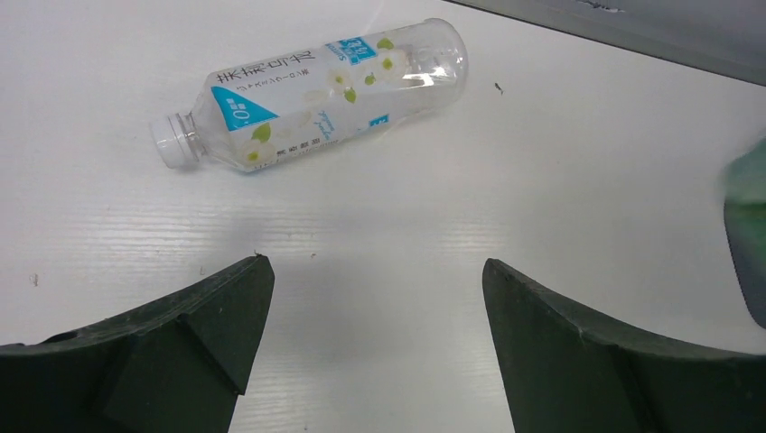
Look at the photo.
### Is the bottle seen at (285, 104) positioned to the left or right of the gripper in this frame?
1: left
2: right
1

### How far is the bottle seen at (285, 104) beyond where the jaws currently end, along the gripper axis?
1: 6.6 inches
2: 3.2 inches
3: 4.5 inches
3

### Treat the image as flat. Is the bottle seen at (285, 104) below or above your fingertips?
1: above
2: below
1

